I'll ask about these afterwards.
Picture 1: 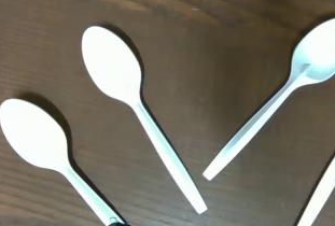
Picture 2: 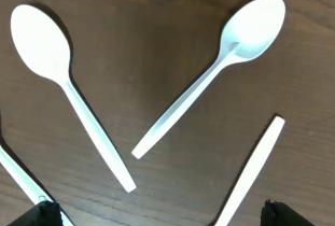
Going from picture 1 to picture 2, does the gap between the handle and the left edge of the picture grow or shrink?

shrink

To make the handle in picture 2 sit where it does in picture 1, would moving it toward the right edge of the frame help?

yes

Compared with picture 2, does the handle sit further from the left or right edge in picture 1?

left

